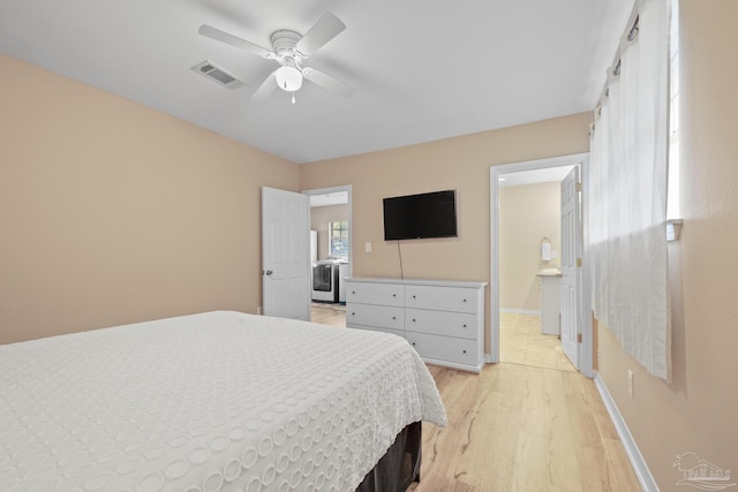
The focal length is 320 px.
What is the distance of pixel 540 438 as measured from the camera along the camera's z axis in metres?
1.92

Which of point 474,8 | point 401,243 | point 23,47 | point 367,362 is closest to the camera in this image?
point 367,362

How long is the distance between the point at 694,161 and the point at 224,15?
2.22 m

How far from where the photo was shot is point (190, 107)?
2.80m

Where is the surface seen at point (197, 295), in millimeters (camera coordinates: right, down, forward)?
(-1705, 494, 3164)

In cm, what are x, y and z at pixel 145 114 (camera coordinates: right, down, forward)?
(-194, -114, 277)

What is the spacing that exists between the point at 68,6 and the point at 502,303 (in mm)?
6334

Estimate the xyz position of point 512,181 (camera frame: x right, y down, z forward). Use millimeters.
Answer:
(2501, -1125, 5535)

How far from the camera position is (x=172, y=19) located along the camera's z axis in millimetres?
1750

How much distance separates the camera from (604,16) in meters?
1.72

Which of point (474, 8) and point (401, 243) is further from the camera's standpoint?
point (401, 243)

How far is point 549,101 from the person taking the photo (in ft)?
8.79

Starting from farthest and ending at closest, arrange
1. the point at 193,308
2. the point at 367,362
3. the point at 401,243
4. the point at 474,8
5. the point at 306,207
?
the point at 306,207
the point at 401,243
the point at 193,308
the point at 474,8
the point at 367,362

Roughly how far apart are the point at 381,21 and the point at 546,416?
2.70 meters

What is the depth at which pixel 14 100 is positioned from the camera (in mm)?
2084

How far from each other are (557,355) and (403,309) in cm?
173

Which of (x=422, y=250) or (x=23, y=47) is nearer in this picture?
(x=23, y=47)

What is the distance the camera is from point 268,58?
1.96 m

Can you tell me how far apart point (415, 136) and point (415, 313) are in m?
1.91

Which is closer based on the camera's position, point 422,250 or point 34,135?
point 34,135

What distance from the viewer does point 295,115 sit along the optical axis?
299 centimetres

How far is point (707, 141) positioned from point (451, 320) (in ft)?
7.78

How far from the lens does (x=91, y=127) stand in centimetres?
244
